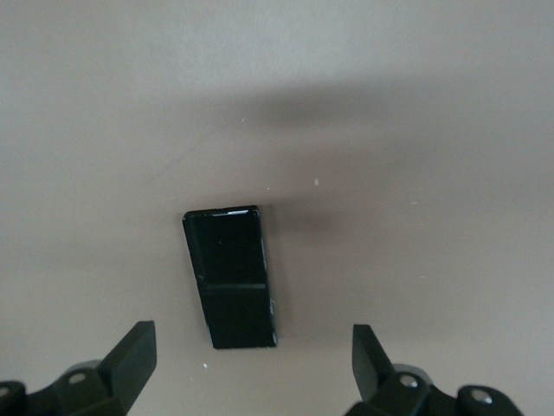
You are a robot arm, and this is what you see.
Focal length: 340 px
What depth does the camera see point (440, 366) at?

36.8 cm

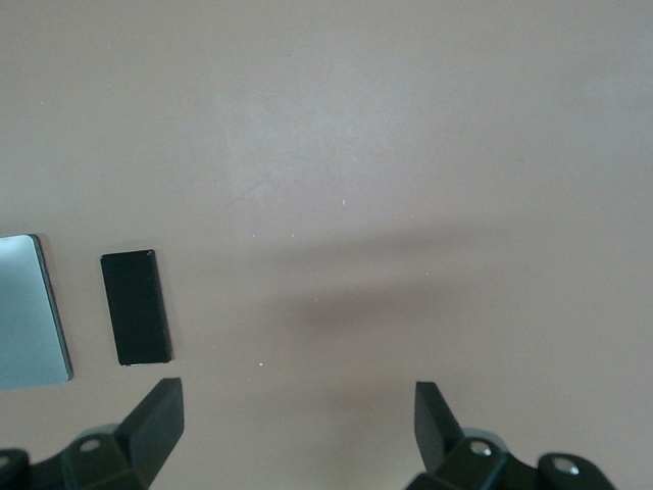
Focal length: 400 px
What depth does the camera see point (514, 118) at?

49.0 cm

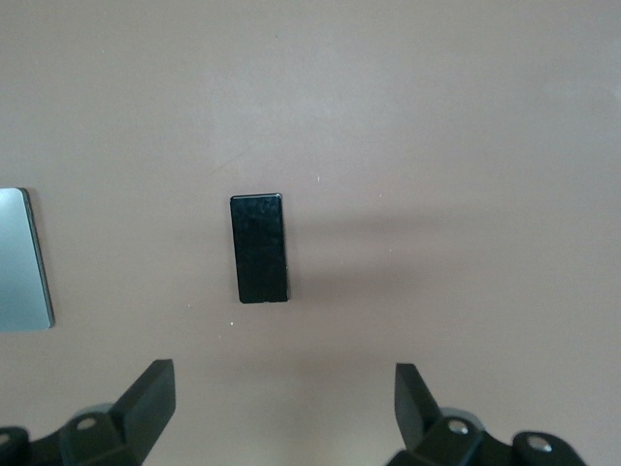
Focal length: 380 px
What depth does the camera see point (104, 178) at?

51.9 cm

